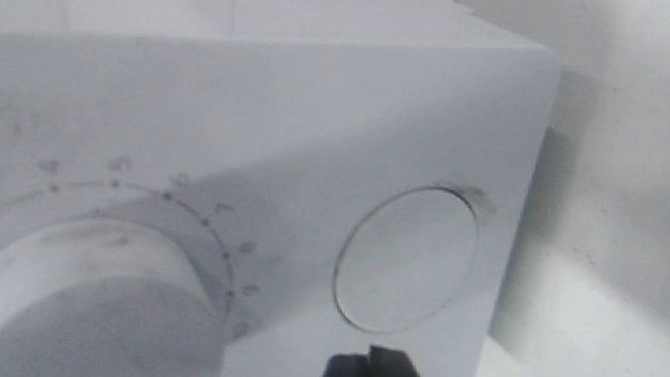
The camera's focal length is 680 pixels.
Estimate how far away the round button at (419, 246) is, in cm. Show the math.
Physical size ≈ 3.7 cm
Endpoints: (346, 321), (467, 199)
Apparent size = √((467 - 346)² + (321 - 199)²) = 172 px
Distance = focal length × physical size / apparent size = 680 × 3.7 / 172 = 14.6 cm
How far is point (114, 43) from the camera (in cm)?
10.0
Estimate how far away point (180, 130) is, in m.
0.109
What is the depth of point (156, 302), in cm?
10.4
